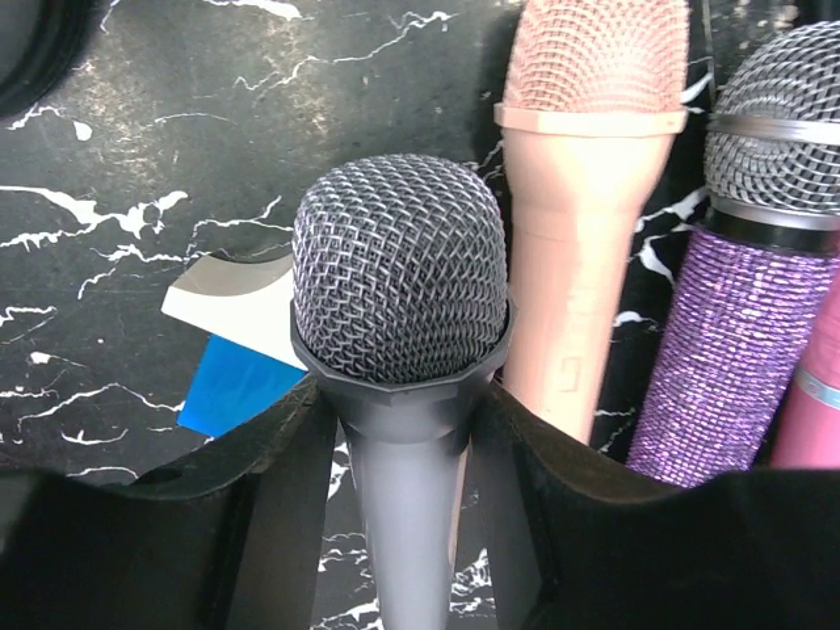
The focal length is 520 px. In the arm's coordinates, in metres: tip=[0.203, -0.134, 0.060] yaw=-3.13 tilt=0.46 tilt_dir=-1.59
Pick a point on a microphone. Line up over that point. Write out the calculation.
Microphone: at (403, 314)
Spot straight below the gripper: (403, 382)
Offset right in the image ≈ -0.001 m
Offset up in the image ≈ 0.036 m
Image right, in the arm's axes = (cos(yaw), sin(yaw)) = (cos(-3.13), sin(-3.13)) = (-1.000, -0.012)
Image up, in the arm's axes = (-sin(yaw), cos(yaw)) = (0.012, -1.000)
Move = offset right · image right + offset up · image up = -0.001 · (-1.000, -0.012) + 0.036 · (0.012, -1.000) = (0.001, -0.036) m
Target = tip + move = (0.203, -0.134) + (0.001, -0.036) = (0.204, -0.170) m
Distance to move = √(0.001² + (-0.036)²) = 0.036 m
Lined up to begin with (within 0.02 m)? 0.036 ≥ 0.02, so no
